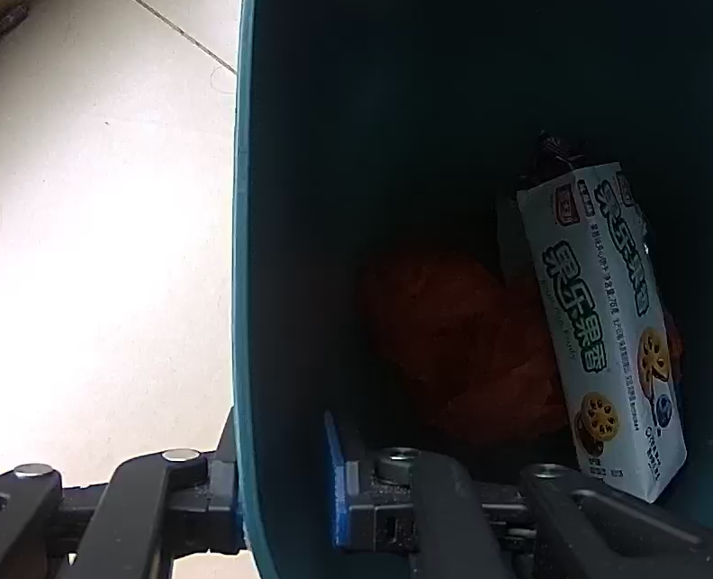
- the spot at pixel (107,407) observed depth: 39.7 cm.
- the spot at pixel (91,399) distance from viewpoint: 39.9 cm.
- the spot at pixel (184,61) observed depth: 45.6 cm.
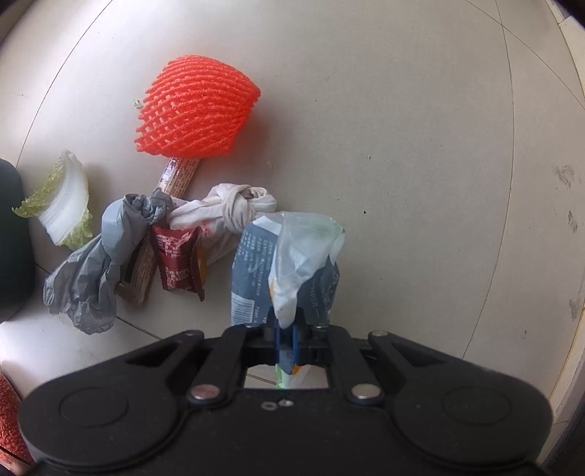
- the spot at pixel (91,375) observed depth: 5.2 cm.
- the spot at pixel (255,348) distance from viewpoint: 9.3 cm.
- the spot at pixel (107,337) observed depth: 21.9 cm.
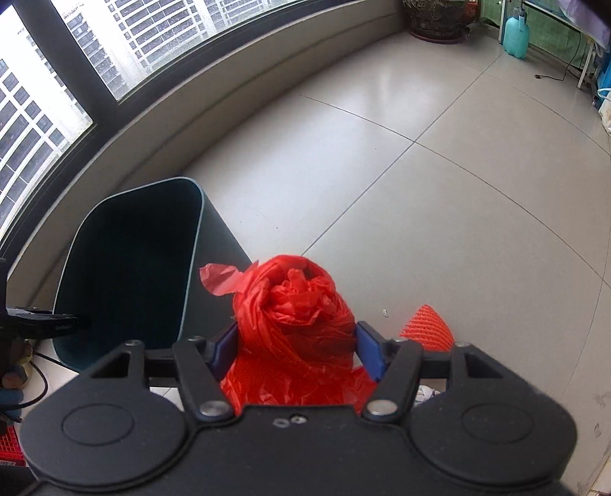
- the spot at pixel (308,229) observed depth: 55.8 cm.
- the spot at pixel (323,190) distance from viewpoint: 60.1 cm.
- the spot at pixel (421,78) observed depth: 78.1 cm.
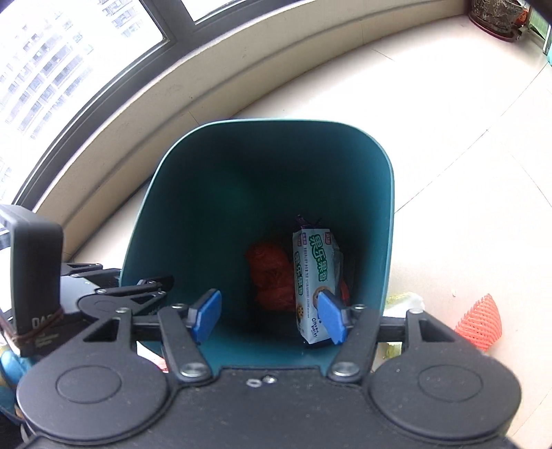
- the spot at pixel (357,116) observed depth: 54.5 cm.
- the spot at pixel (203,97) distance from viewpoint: 59.5 cm.
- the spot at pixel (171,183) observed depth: 26.2 cm.
